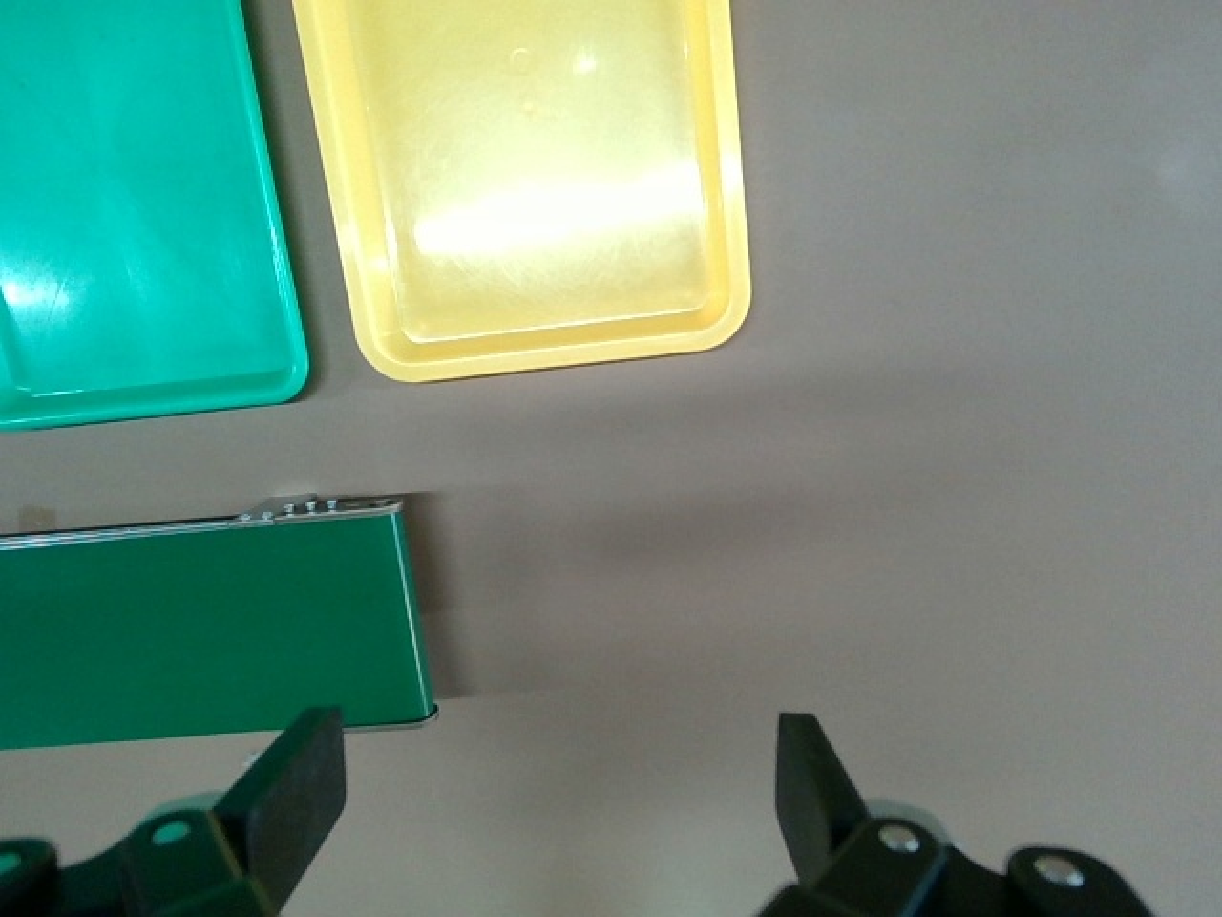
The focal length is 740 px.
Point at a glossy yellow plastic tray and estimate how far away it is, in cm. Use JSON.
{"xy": [531, 161], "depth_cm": 49.2}
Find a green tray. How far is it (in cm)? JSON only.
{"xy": [149, 300], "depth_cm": 52.0}
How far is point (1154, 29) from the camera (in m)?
0.462
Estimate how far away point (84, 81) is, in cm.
48.9
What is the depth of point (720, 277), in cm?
49.5
